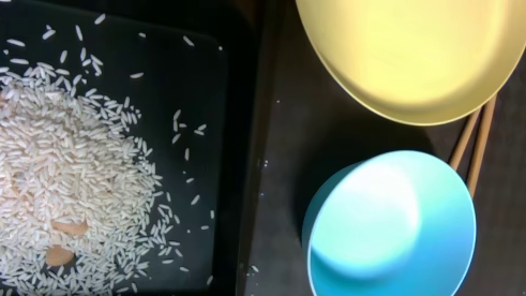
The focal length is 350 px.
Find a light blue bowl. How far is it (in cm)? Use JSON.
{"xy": [389, 228], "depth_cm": 26.2}
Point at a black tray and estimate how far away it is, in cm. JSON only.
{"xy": [198, 78], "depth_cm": 20.4}
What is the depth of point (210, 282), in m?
0.23
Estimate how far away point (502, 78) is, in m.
0.26
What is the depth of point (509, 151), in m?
0.29
